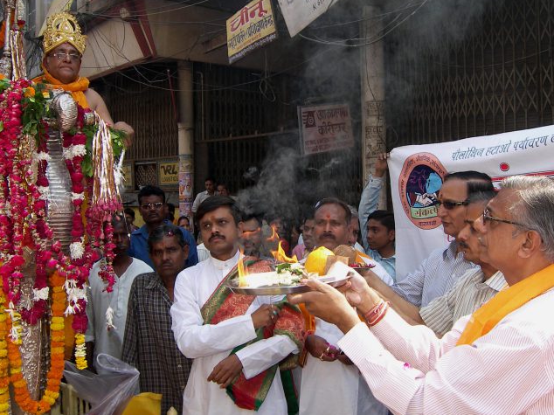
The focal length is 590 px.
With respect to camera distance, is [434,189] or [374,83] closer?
[434,189]

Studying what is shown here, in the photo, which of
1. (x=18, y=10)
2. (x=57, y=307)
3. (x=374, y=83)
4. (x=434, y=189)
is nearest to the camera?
(x=57, y=307)

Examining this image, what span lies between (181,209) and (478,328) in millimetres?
9045

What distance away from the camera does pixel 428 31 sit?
730 cm

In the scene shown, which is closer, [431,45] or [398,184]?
[398,184]

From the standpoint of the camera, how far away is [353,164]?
896 centimetres

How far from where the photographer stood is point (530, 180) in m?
2.02

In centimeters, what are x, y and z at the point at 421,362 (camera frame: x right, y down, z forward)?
(50, 53, 206)

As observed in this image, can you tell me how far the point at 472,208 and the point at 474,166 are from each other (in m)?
1.37

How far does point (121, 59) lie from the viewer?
1128 centimetres

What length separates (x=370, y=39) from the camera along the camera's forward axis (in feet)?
22.1

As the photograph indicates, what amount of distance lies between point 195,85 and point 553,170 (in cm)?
843

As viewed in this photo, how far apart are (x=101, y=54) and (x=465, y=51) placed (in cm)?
766

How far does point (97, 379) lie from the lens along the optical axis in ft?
11.4

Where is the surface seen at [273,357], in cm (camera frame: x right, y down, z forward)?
(-2, 79, 315)

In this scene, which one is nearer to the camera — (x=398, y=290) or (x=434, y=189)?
(x=398, y=290)

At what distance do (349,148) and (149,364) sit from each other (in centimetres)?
580

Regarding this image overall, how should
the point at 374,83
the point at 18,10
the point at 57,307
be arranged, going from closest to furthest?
1. the point at 57,307
2. the point at 18,10
3. the point at 374,83

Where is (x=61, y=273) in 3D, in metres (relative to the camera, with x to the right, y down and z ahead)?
(-1.10, 0.34, 3.05)

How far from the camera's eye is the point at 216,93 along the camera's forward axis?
1123cm

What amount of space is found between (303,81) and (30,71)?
21.5 feet

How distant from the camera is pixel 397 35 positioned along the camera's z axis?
303 inches

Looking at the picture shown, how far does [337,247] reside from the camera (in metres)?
3.38
